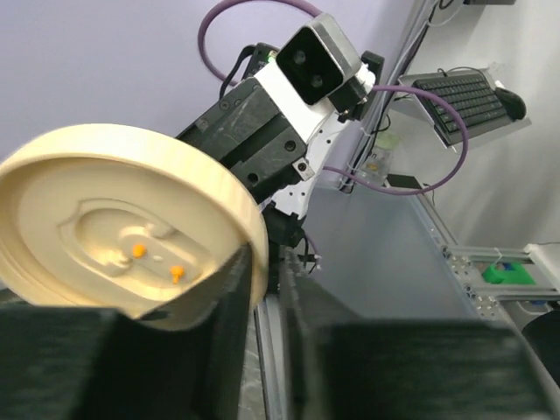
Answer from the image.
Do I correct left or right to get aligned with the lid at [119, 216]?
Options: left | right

left

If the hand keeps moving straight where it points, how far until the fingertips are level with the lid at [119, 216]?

0.5 centimetres

